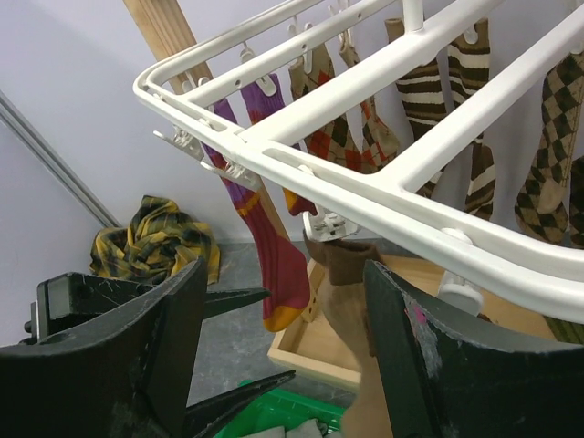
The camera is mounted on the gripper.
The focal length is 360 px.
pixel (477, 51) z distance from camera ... 39.3 centimetres
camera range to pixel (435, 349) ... 7.7 centimetres
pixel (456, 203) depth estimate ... 66.4 centimetres
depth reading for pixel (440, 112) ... 48.2 centimetres
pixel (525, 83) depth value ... 17.9 centimetres
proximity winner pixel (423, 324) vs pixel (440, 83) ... pixel (423, 324)
